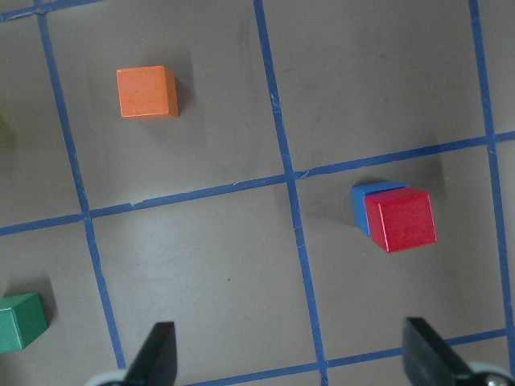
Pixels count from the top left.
**How far is the blue block seen at x=360, y=192 from the end of the gripper fingers?**
11 inches.

**Tell me the end-effector-frame translation to the red block seen at x=401, y=221.**
5 inches right, 0 inches up and 7 inches forward.

